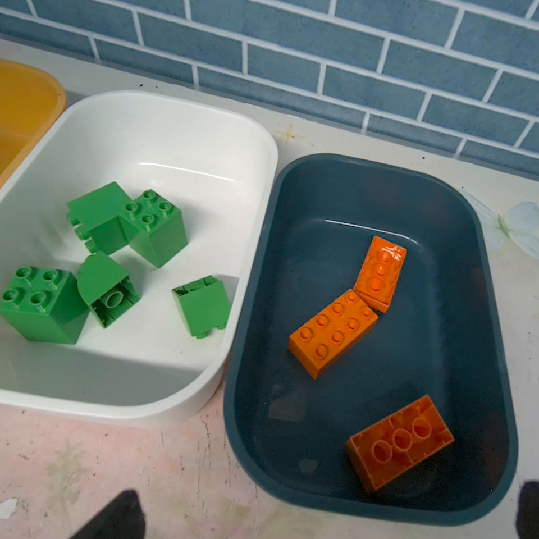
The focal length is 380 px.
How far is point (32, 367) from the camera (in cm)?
24.9
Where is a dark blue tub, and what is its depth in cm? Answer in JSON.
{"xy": [431, 350], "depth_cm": 30.8}
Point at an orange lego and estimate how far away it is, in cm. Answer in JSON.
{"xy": [386, 448], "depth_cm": 24.4}
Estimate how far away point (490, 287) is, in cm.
27.0
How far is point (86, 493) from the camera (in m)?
0.22
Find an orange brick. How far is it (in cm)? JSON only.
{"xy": [382, 266], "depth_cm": 33.1}
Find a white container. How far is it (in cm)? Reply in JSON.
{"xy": [139, 374], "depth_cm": 26.0}
